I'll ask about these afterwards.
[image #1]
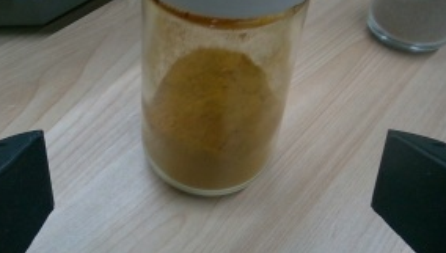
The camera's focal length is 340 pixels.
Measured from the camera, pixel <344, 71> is 221 mm away.
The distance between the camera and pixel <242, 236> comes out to 152 mm.
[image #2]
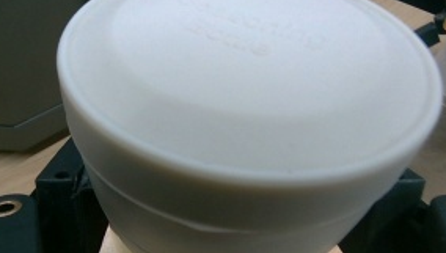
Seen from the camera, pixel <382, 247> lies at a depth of 84 mm.
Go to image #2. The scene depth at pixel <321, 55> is 69 mm.
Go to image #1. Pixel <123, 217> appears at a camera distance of 152 mm.
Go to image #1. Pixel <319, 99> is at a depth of 204 mm.
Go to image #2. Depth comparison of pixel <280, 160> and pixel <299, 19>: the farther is pixel <299, 19>.
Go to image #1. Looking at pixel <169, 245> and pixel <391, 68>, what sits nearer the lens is pixel <169, 245>.
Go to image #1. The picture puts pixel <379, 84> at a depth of 217 mm.
